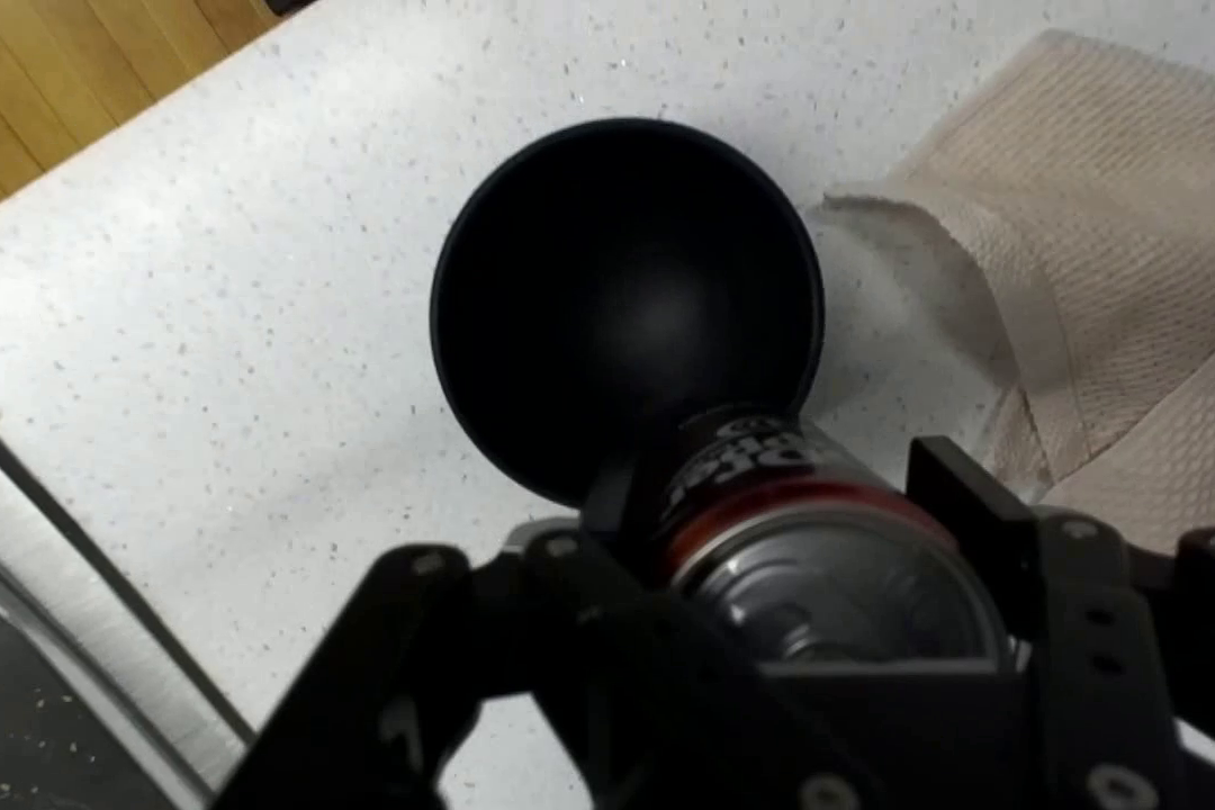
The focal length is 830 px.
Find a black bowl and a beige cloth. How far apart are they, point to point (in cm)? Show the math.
Black bowl: at (629, 282), depth: about 30.5 cm
Beige cloth: at (1124, 178), depth: about 31.8 cm
Difference in the image plane: about 19.5 cm
Depth difference = 31.8 - 30.5 = 1.3 cm
Total distance = sqrt(difference in the image plane^2 + depth difference^2) = sqrt(19.5^2 + 1.3^2) = 19.5 cm
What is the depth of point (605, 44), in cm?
29.2
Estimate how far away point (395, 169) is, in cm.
29.3
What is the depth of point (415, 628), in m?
0.10
